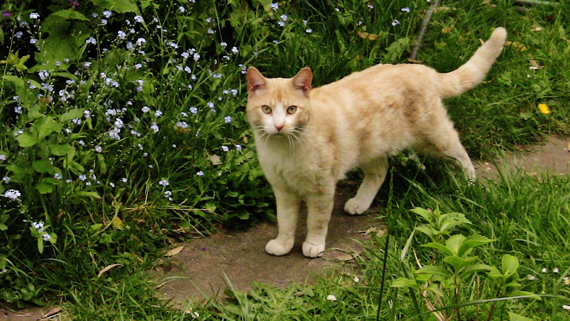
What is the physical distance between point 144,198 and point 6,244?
0.72m

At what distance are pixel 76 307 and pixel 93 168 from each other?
73 cm

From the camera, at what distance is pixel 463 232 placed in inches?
129

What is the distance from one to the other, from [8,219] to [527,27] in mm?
4029

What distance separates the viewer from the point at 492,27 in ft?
16.4

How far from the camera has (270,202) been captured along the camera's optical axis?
3.84 meters

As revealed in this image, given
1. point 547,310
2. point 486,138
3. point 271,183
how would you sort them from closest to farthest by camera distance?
point 547,310 → point 271,183 → point 486,138

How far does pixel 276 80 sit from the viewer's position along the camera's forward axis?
3230 mm

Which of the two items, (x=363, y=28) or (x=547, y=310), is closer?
(x=547, y=310)

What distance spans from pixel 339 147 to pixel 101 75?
1.30 meters

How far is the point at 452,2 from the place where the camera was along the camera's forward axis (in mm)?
5246

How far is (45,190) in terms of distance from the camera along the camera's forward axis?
2.95 metres

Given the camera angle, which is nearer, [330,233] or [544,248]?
[544,248]

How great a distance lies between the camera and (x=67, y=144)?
3.01 meters

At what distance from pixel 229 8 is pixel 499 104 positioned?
193 centimetres

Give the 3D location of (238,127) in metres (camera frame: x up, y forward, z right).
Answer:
(0.20, 4.00, -0.28)

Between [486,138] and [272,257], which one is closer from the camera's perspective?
[272,257]

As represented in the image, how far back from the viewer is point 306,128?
3211 mm

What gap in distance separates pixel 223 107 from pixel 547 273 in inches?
79.5

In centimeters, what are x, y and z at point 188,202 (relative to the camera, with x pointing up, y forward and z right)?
(-23, 361, -53)

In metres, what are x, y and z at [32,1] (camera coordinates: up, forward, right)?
(0.92, 3.85, -1.46)

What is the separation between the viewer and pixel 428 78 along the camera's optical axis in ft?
12.0

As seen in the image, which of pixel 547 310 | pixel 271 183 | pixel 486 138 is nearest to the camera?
pixel 547 310
